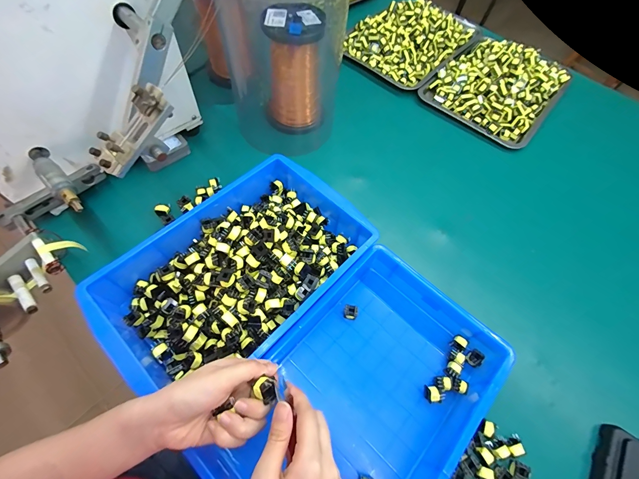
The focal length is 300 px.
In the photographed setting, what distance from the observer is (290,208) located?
487mm

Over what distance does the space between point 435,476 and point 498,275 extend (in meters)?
0.338

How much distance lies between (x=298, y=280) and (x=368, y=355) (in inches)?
5.93

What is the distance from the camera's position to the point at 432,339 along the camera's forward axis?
0.460 m

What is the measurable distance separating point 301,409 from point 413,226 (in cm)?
40.5

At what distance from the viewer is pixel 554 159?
647 mm

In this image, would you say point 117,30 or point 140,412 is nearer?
point 140,412

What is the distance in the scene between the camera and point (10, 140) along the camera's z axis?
16.18 inches

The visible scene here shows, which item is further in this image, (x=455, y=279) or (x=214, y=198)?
(x=455, y=279)

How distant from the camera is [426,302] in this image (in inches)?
18.28

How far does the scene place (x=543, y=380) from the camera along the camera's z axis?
1.401ft

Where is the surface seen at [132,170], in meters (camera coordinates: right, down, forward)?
(-0.370, -0.136, 0.587)

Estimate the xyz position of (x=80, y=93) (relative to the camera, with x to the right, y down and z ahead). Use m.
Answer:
(-0.357, -0.218, 0.443)

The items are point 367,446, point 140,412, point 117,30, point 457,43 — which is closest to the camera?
point 140,412

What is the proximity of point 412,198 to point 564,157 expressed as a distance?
1.271 feet

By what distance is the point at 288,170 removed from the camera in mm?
533

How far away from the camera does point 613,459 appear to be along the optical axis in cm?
37.4

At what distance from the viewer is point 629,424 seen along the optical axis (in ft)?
1.311

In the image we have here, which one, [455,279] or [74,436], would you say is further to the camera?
[455,279]

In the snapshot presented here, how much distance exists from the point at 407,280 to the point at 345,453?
251mm

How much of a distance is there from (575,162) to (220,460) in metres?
0.880

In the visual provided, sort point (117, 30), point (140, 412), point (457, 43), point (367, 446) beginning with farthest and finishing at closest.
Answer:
point (457, 43)
point (117, 30)
point (367, 446)
point (140, 412)

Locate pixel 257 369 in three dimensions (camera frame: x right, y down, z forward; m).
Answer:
(-0.061, 0.129, 0.292)
